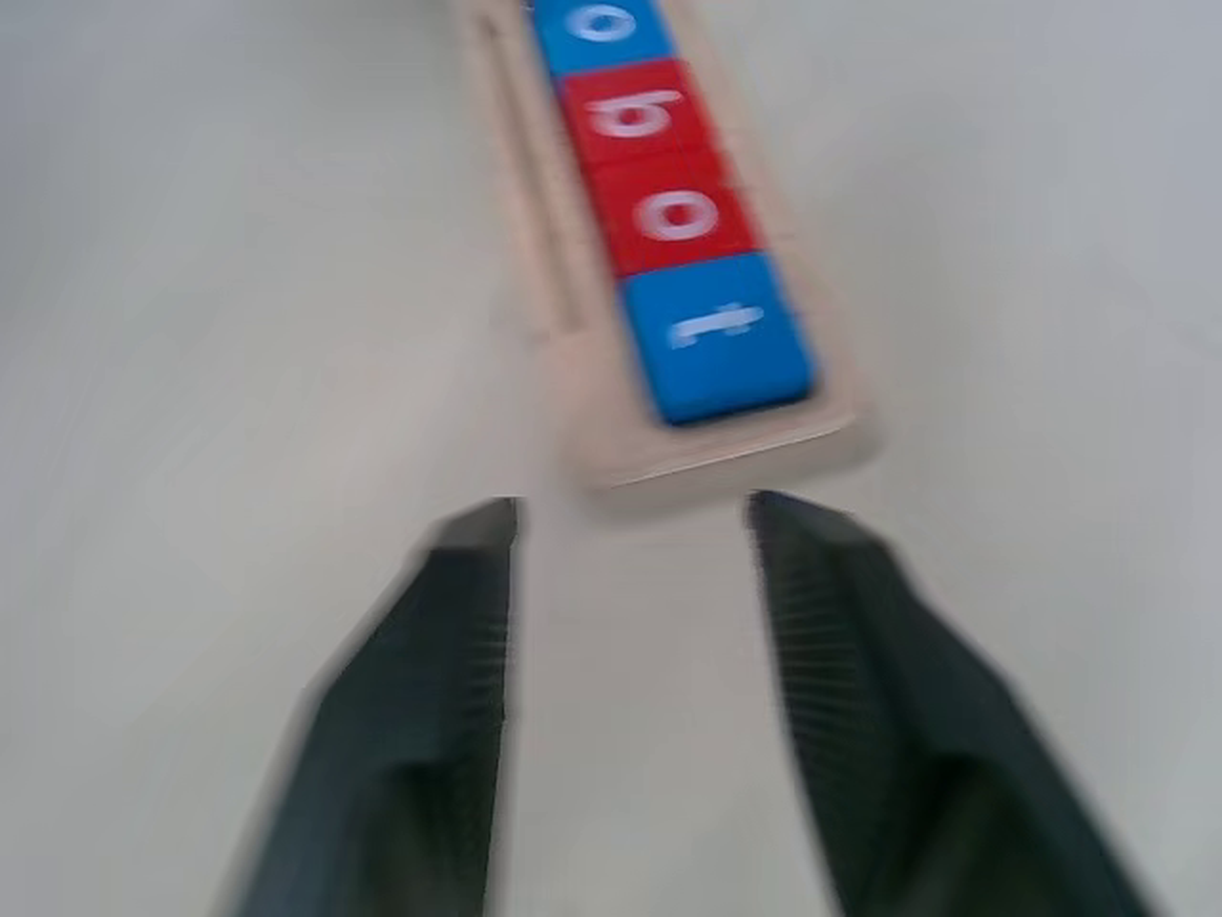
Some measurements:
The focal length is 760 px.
The width across the red block at 669,209 works out to 2.8 centimeters.
Measured across, the blue block at 718,339 comes to 2.9 centimeters.
The distance from the camera to the blue block at 718,339 is 13.5 centimeters.
